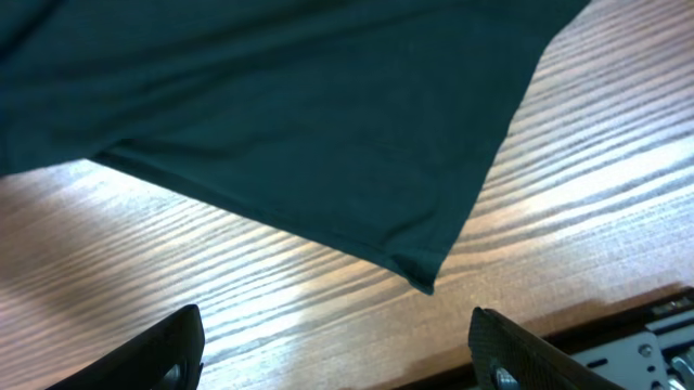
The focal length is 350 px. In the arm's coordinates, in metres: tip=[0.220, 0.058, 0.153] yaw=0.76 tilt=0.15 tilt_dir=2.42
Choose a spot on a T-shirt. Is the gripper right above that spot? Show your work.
T-shirt: at (311, 112)
Going straight down, the gripper lands at: (348, 179)
Offset right in the picture ≈ -0.026 m
Offset up in the picture ≈ 0.047 m
Picture right, in the arm's axes = (cos(yaw), sin(yaw)) = (cos(0.76), sin(0.76)) = (0.725, 0.689)
Picture up, in the arm's axes = (-sin(yaw), cos(yaw)) = (-0.689, 0.725)
Move = offset right × picture right + offset up × picture up = -0.026 × (0.725, 0.689) + 0.047 × (-0.689, 0.725) = (-0.051, 0.016) m
New position = tip + move = (0.220, 0.058) + (-0.051, 0.016) = (0.169, 0.074) m
Distance to move = √((-0.051)² + 0.016²) = 0.053 m
Lined up (within 0.02 m)? 0.053 ≥ 0.02, so no
